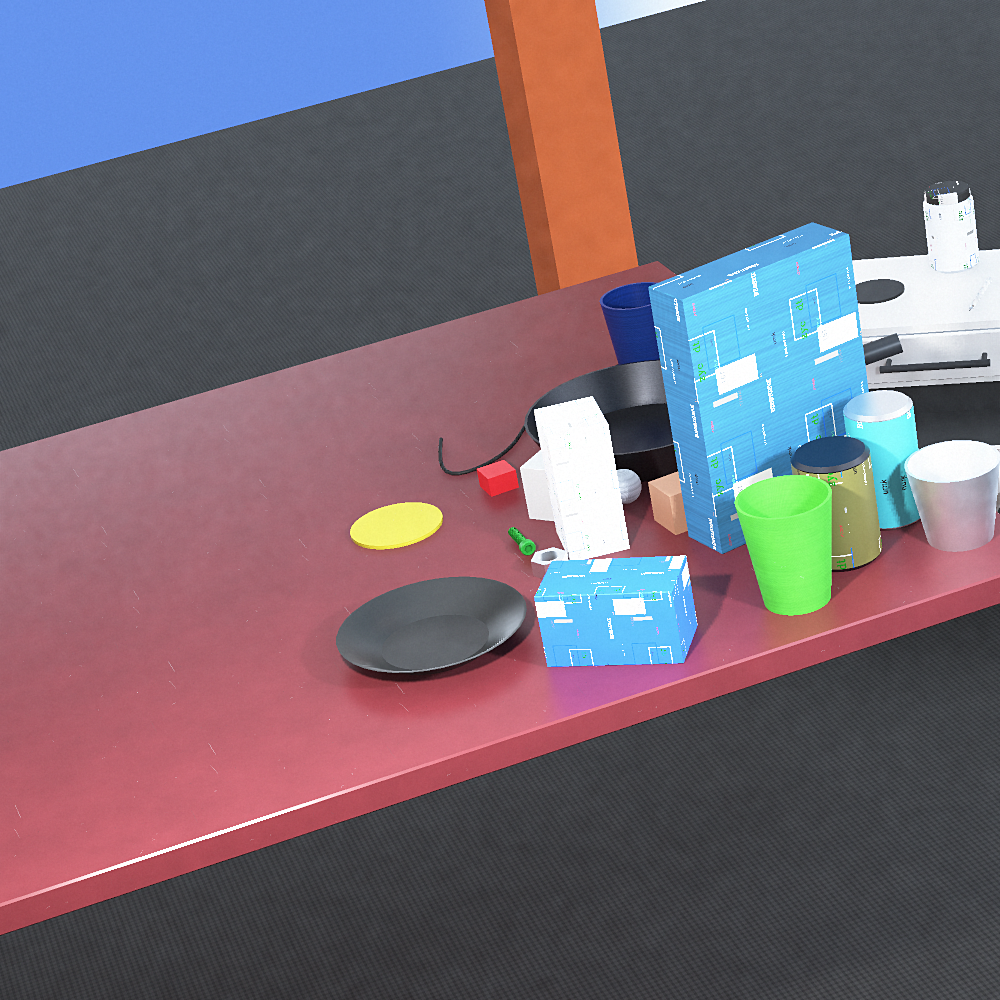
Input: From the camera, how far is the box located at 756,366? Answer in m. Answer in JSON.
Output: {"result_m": 2.44}
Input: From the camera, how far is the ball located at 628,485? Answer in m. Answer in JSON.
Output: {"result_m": 2.61}
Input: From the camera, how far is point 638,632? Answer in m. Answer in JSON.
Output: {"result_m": 2.31}
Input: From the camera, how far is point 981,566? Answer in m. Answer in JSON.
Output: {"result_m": 2.38}
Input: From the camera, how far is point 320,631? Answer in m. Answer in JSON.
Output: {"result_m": 2.49}
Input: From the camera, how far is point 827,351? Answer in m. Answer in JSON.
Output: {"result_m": 2.48}
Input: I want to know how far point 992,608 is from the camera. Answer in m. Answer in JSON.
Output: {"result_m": 3.84}
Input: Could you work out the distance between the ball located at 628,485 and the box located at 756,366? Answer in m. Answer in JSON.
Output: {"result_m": 0.23}
